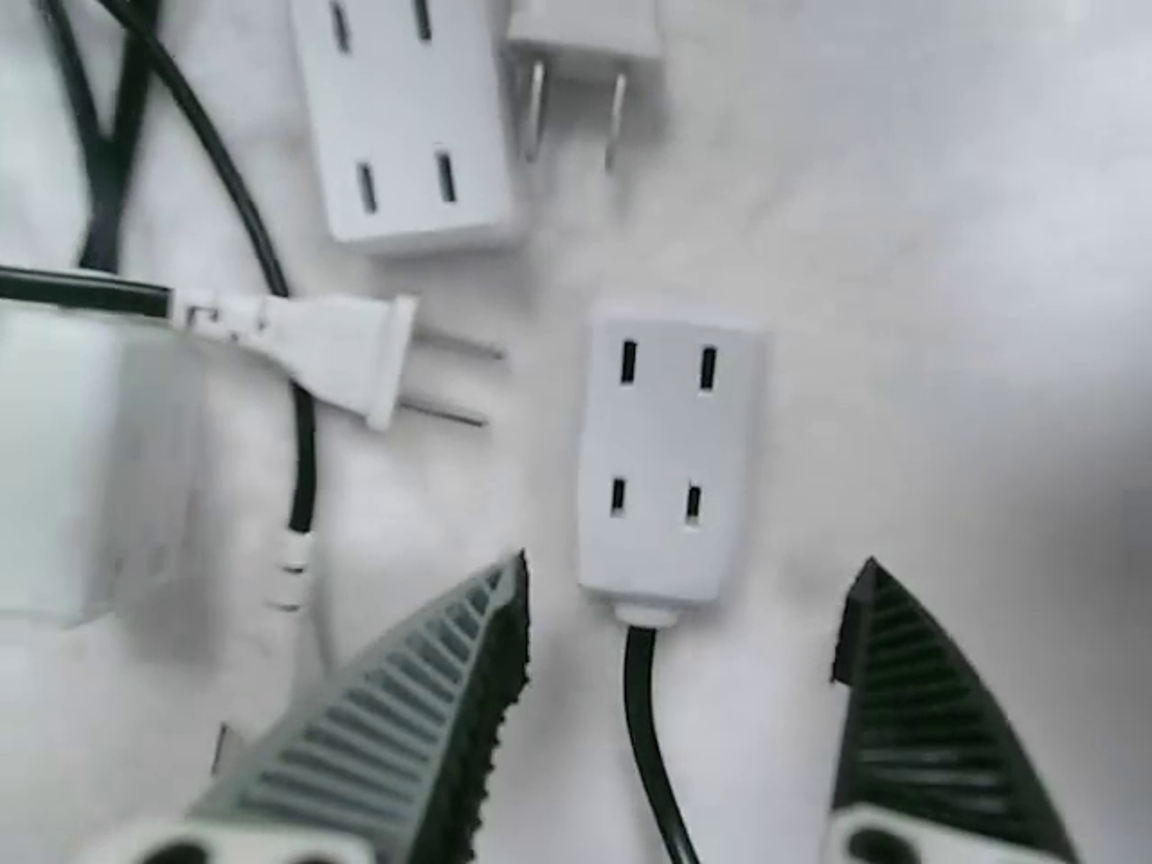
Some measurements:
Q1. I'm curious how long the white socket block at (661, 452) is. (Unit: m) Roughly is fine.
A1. 0.05 m or so.

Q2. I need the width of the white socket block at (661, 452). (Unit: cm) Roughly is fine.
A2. I'd estimate 3 cm.

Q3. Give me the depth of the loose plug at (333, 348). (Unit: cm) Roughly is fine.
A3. Maybe 13 cm.

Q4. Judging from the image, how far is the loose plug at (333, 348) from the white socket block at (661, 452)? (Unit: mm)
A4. Best guess: 55 mm.

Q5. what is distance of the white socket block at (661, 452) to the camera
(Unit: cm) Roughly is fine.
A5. Roughly 13 cm.

